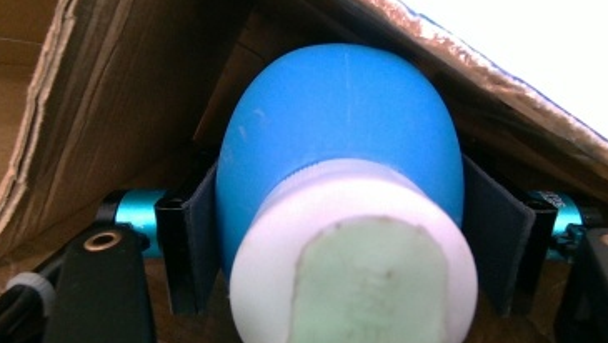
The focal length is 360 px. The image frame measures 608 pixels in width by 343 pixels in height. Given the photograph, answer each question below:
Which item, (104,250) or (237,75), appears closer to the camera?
(104,250)

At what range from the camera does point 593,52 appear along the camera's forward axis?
21.6cm

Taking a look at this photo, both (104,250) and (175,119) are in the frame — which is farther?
(175,119)

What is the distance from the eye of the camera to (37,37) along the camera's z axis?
197 mm

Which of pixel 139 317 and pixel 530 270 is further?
pixel 530 270

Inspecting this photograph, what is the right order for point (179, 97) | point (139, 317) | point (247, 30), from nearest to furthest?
1. point (139, 317)
2. point (179, 97)
3. point (247, 30)

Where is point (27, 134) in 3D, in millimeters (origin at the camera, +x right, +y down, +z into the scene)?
(-63, -9, 81)

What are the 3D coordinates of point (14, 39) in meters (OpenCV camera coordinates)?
(-0.151, -0.069, 0.184)

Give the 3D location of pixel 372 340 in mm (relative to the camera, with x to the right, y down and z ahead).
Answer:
(11, 26, 56)

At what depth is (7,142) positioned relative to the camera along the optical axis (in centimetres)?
12.8

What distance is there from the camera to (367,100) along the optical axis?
7.8 cm

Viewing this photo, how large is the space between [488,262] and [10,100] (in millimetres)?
192

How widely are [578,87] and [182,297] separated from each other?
0.255m

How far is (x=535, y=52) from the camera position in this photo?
21.7 centimetres

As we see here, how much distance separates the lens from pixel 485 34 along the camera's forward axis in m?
0.216

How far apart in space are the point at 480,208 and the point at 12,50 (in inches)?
9.07

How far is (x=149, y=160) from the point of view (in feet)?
0.572

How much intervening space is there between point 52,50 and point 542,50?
249mm

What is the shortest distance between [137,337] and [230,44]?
0.196 meters

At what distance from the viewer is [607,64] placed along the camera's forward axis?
0.217 metres

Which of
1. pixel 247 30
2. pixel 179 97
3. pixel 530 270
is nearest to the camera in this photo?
pixel 530 270

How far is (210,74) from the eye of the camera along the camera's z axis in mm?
209

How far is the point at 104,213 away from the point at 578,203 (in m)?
0.109
